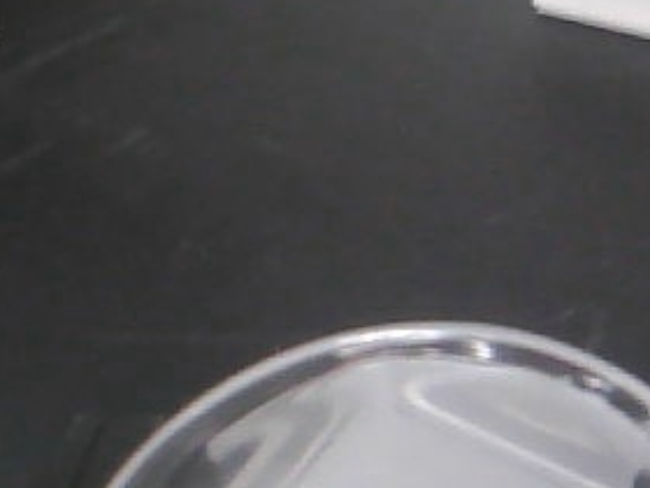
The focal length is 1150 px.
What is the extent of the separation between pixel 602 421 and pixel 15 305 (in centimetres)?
30.4

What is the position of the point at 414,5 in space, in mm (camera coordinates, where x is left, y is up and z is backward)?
(-41, 110, -524)

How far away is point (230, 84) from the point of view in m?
0.49

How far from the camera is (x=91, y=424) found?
1.084 ft

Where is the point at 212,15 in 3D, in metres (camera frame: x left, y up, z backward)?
(0.053, 0.109, -0.547)

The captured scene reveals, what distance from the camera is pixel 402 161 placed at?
417 millimetres

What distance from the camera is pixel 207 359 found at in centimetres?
34.3

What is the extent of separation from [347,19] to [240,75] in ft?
0.21

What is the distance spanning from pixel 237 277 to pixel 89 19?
0.785 feet

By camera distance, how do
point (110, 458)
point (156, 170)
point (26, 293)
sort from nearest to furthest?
point (110, 458) → point (26, 293) → point (156, 170)

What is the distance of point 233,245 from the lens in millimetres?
390

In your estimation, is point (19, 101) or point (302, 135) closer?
point (302, 135)

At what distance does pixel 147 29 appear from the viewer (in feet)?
1.79

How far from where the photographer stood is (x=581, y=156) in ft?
1.32

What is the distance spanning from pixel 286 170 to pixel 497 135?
7.9 centimetres

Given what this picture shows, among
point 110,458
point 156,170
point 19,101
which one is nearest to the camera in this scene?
point 110,458

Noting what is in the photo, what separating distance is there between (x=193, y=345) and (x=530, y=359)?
0.25 meters

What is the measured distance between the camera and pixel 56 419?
33.4 cm

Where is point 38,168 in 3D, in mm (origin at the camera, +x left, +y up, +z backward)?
(109, 29, -452)

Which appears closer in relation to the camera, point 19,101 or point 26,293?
point 26,293

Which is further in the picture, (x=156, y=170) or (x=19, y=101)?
(x=19, y=101)

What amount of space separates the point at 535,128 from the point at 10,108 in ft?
0.73

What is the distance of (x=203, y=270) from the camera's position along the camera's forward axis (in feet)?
1.25
